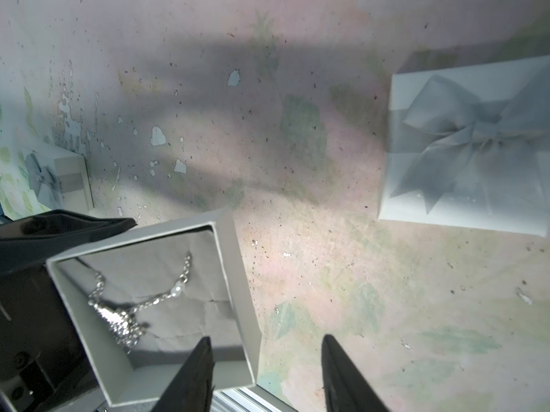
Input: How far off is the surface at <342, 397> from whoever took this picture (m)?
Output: Depth: 0.069 m.
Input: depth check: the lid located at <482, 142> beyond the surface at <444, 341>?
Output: no
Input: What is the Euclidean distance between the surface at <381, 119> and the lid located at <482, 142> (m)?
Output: 0.050 m or so.
